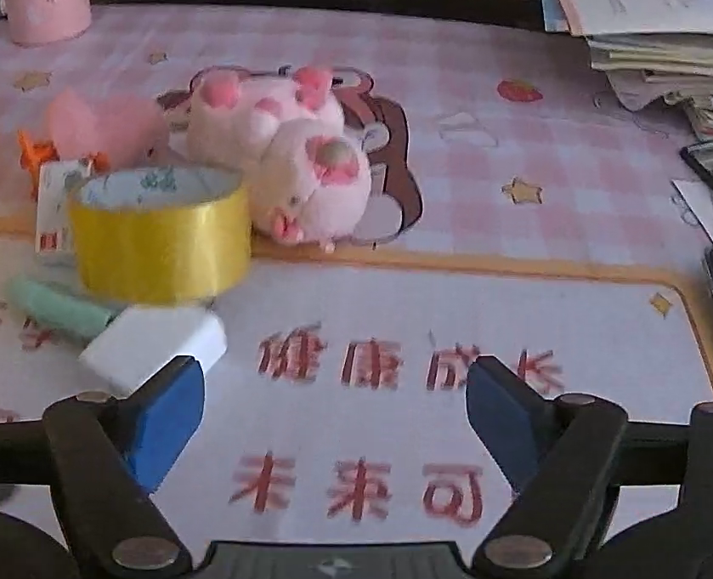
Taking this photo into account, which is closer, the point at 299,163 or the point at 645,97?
the point at 299,163

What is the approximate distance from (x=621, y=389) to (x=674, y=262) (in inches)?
4.20

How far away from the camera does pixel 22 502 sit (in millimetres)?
201

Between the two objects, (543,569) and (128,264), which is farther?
(128,264)

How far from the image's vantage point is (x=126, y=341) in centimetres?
25.1

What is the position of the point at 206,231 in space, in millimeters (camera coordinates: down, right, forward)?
(-24, -64, 264)

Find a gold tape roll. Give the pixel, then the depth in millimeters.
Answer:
[159, 229], 256 millimeters

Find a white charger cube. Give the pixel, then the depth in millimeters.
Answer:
(150, 338), 253 millimeters

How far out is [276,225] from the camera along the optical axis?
306mm

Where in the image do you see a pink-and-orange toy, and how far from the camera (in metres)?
[82,129], 0.325 metres

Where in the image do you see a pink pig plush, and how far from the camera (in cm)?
[283,145], 29.5 cm

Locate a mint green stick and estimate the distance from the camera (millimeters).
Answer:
[54, 306], 269 millimeters

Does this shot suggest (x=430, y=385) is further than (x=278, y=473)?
Yes

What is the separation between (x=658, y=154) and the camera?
1.369ft

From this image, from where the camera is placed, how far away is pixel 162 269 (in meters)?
0.262

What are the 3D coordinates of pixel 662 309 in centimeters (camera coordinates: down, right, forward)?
(1.4, 16.2, 31.0)

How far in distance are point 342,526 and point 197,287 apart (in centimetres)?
11.8

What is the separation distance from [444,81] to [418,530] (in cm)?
36.0

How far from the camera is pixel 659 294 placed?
31.9 cm

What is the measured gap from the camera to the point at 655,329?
0.300 m

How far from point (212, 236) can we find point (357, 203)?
7.7 centimetres

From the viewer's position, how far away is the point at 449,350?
0.952 ft
